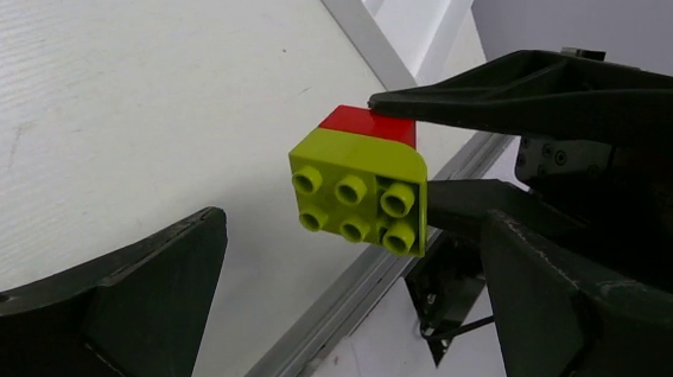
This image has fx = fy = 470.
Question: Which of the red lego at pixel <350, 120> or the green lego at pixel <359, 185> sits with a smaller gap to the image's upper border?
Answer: The red lego

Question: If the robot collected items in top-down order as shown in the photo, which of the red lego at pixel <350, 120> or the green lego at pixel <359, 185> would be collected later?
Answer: The green lego

